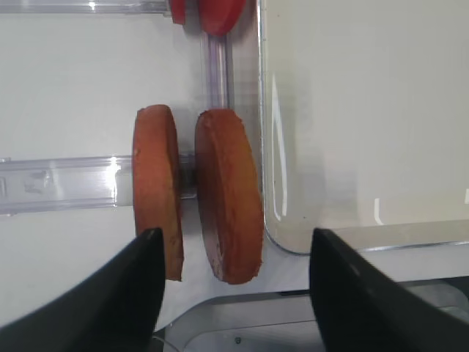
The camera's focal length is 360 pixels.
what's the forward distance to the white tray near (352, 111) from the fingertips along the approach axis
1. 7.4 cm 2. 15.3 cm 3. 31.3 cm
Answer: 2.
Estimate how far the white tray near (352, 111) sits to the left or right of the gripper tips.
1. 8.5 cm to the right 2. 8.5 cm to the left
Answer: 1.
Vertical offset of the white tray near (352, 111) w.r.t. gripper axis, tool frame.
Answer: 0.8 cm up.
